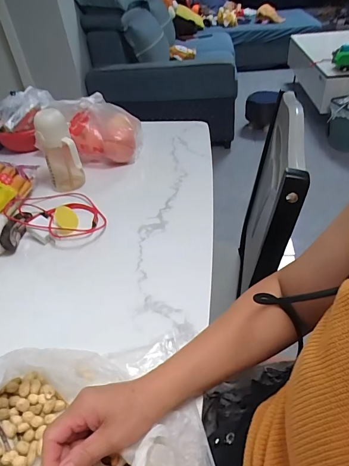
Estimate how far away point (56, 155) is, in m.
0.700
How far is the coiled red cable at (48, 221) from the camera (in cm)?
68.9
